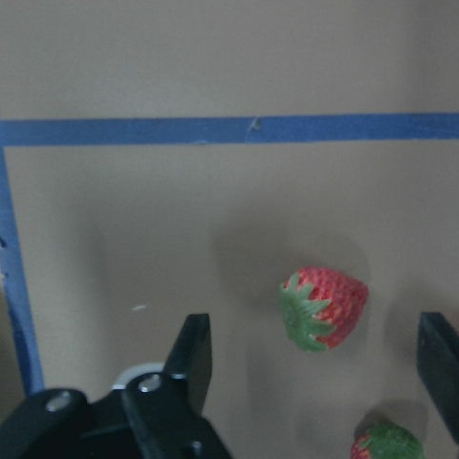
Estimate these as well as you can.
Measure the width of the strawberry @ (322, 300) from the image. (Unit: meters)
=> approximately 0.031 m
